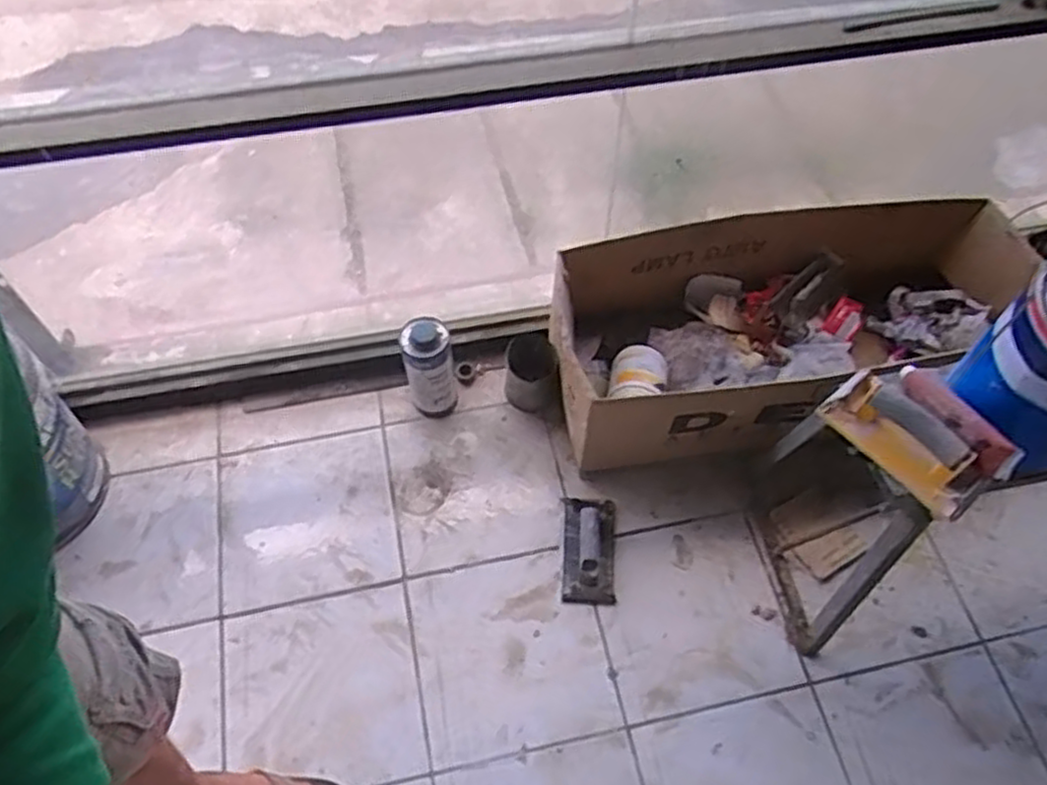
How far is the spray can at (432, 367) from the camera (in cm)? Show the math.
Edges: (420, 316), (439, 417)
Real span ≈ 18.2 cm
Apparent span = √((439 − 420)² + (417 − 316)²) = 103 px
Focal length ≈ 770 px
Distance from the camera = focal length × real span / apparent span = 770 × 18.2 / 103 = 136.1 cm
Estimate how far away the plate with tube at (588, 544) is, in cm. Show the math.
Edges: (588, 499), (588, 604)
Real span ≈ 17.4 cm
Apparent span = 604 − 499 = 105 px
Distance from the camera = focal length × real span / apparent span = 770 × 17.4 / 105 = 127.6 cm
